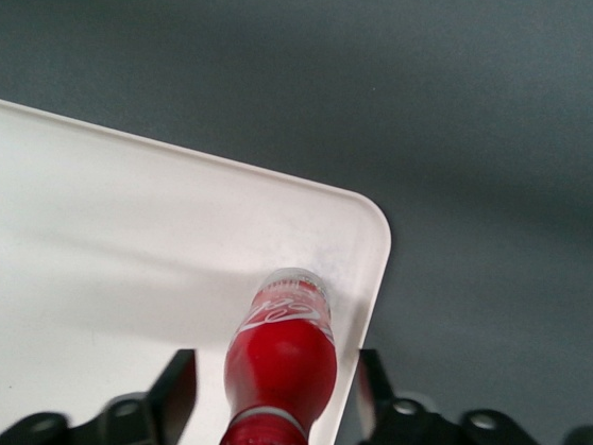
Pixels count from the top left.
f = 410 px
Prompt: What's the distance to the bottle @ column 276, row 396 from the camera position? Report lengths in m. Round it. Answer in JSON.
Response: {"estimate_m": 0.15}

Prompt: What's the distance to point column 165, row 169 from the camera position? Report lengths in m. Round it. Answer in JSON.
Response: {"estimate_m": 0.29}

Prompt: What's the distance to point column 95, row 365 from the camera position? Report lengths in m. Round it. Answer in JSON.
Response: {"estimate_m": 0.30}

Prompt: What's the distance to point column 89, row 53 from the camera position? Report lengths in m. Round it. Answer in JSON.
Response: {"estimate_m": 0.28}

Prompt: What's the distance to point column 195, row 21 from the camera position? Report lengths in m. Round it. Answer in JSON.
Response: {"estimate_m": 0.28}

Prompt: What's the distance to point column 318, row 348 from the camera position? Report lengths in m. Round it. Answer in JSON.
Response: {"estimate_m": 0.17}

